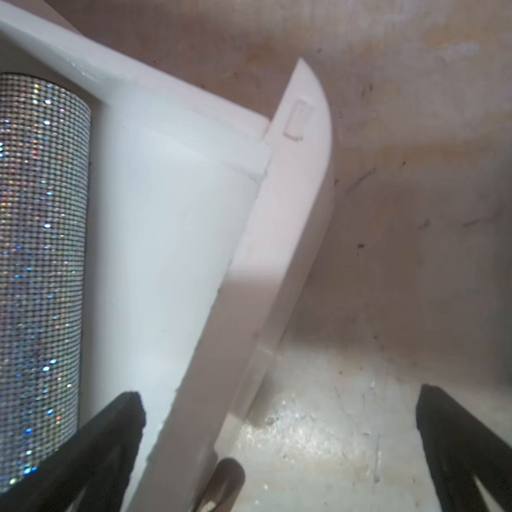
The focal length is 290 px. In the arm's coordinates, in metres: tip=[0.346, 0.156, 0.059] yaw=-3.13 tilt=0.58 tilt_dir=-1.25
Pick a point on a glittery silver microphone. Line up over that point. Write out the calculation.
Glittery silver microphone: at (26, 329)
Where the gripper would land: (297, 371)
Offset right in the image: about -0.118 m
Offset up in the image: about 0.020 m
Image right, in the arm's axes = (cos(yaw), sin(yaw)) = (cos(-3.13), sin(-3.13)) = (-1.000, -0.012)
Image up, in the arm's axes = (-sin(yaw), cos(yaw)) = (0.012, -1.000)
Move = offset right * image right + offset up * image up = -0.118 * (-1.000, -0.012) + 0.020 * (0.012, -1.000) = (0.118, -0.019) m
Goal = tip + move = (0.346, 0.156) + (0.118, -0.019) = (0.464, 0.137) m
Distance to move = sqrt(0.118^2 + (-0.019)^2) = 0.120 m
Already lined up (within 0.02 m)? 0.120 >= 0.02, so no
